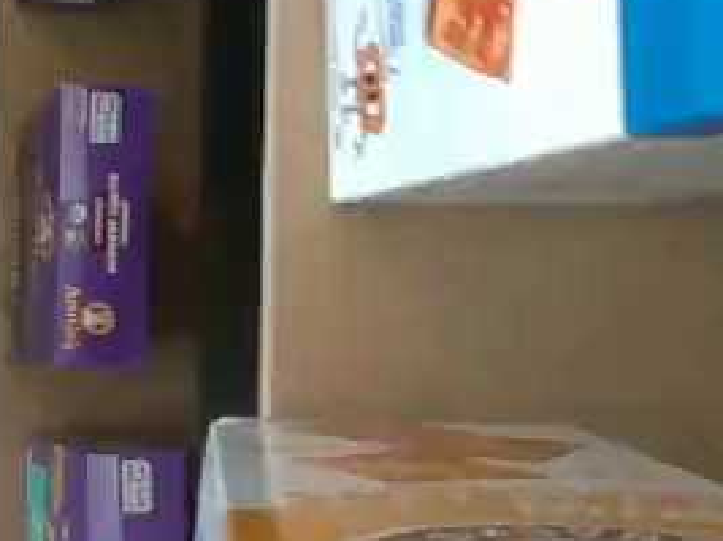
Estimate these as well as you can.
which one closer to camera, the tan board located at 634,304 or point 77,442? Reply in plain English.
Of the tan board located at 634,304 and point 77,442, the shallower in depth is the tan board located at 634,304.
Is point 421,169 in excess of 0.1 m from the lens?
Yes
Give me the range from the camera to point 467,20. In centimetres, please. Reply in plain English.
The range from the camera to point 467,20 is 27 cm.
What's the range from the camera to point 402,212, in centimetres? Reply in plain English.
In this image, the depth of point 402,212 is roughly 35 cm.
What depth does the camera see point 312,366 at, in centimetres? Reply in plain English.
Point 312,366 lies at roughly 34 cm from the camera.
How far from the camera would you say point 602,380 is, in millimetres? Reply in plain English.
The estimated depth of point 602,380 from the camera is 361 mm.
